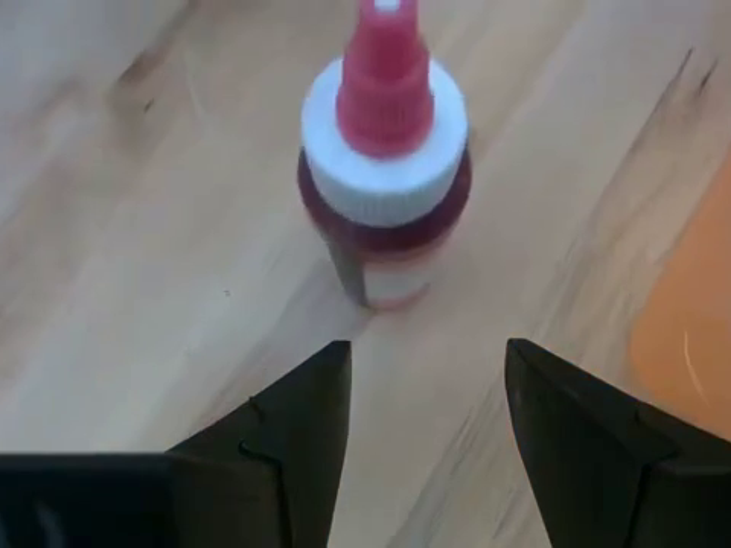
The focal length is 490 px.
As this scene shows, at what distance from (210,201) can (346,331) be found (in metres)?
0.068

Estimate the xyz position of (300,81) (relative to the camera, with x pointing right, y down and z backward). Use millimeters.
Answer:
(-24, -73, -189)

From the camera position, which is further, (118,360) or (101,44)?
(101,44)

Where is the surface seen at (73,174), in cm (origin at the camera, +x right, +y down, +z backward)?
(-10.6, -3.6, -18.4)

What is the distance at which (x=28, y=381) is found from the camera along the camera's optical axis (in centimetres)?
16.8

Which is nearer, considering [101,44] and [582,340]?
[582,340]

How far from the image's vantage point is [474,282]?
16.9cm

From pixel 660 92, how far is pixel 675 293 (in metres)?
0.078

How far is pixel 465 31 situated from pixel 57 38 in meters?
0.159

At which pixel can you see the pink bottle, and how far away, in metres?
(384,152), 0.082 metres

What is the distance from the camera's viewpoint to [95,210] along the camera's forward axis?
18.0cm

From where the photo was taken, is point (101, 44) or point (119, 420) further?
point (101, 44)

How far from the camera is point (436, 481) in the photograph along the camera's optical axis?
0.509 ft

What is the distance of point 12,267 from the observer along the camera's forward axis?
17.7 cm

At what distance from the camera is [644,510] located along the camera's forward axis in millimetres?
55

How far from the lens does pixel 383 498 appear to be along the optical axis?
0.155 m

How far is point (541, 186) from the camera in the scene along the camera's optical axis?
0.576 feet

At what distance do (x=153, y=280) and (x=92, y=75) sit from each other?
0.283ft
